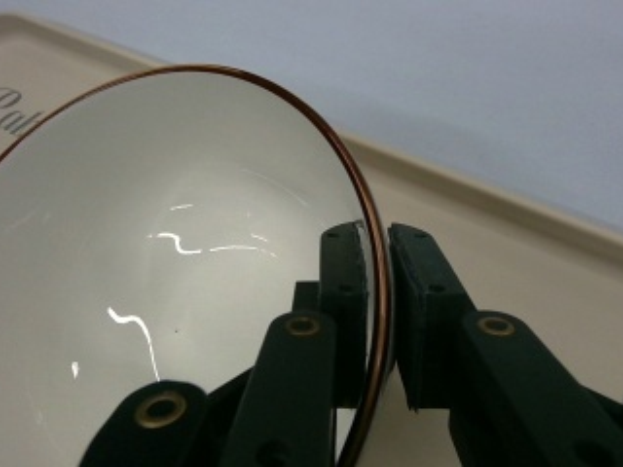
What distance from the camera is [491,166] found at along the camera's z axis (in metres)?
0.145

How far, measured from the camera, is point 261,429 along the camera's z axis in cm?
5.0

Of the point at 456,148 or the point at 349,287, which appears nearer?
the point at 349,287

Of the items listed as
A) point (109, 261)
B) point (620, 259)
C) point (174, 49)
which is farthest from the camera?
point (174, 49)

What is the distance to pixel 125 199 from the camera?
13.0cm

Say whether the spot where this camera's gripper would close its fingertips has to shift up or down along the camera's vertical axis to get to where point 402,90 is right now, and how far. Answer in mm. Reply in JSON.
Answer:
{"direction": "up", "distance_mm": 63}

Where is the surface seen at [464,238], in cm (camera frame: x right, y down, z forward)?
(5.1, 0.2, 13.7)

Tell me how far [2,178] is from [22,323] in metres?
0.042

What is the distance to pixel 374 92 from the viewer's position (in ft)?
0.554

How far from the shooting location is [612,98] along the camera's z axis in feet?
0.468

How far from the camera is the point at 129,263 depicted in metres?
0.143

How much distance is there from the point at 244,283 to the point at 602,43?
158 millimetres

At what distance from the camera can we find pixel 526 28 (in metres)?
0.162

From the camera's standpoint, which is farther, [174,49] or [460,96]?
[174,49]

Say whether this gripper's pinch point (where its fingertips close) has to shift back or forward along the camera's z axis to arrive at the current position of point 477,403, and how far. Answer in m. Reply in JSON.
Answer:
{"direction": "back", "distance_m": 0.051}

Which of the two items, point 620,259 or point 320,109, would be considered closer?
point 620,259

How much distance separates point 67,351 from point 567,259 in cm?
15.5

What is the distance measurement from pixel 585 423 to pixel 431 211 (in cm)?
10.1

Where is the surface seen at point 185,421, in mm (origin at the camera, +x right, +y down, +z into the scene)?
(-15, 23, 53)

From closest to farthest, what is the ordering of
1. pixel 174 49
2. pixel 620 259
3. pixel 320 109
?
pixel 620 259, pixel 320 109, pixel 174 49

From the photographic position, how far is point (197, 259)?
0.145 meters

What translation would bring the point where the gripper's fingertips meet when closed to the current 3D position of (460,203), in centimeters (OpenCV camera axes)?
(3.5, -1.7, 2.8)

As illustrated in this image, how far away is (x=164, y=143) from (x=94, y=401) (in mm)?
81

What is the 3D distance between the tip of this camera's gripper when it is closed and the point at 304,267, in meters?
0.025

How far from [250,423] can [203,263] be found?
0.099m

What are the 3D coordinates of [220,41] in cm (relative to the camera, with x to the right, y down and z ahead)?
(-4.2, -9.1, 20.1)

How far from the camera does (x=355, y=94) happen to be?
0.560 feet
